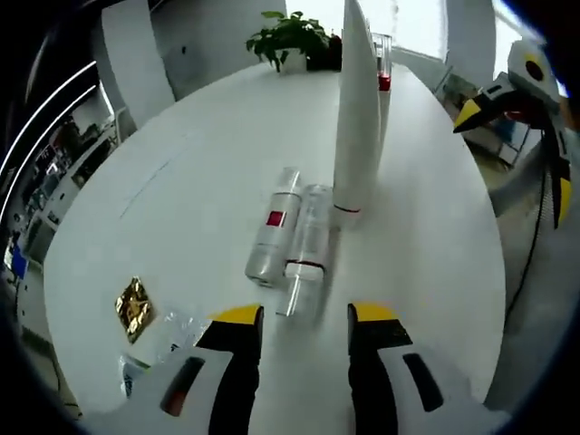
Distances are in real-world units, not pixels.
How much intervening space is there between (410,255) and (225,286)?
176 millimetres

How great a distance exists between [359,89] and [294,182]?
0.409ft

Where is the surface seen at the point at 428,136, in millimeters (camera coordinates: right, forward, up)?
(260, 282, 157)

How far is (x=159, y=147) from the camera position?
387 mm

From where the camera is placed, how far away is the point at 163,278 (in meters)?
0.169

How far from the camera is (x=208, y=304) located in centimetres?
15.0

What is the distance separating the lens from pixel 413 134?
28.6 centimetres

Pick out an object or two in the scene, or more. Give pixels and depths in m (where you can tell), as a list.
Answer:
- tall white tube (356,109): 0.083 m
- crinkled gold foil sachet (133,307)
- red label (276,218): 0.162 m
- round white table (181,181): 0.268 m
- dark band (305,263)

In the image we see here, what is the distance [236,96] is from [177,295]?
61.6 centimetres

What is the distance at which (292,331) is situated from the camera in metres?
0.132

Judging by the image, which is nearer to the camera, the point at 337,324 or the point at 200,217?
the point at 337,324

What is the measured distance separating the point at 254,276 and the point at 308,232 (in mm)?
55

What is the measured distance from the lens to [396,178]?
0.218 m

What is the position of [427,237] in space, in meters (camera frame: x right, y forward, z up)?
(0.137, 0.164, -0.021)

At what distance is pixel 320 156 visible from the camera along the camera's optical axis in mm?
258

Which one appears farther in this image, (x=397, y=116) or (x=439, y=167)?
(x=397, y=116)

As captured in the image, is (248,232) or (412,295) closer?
(412,295)

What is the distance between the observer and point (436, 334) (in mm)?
106
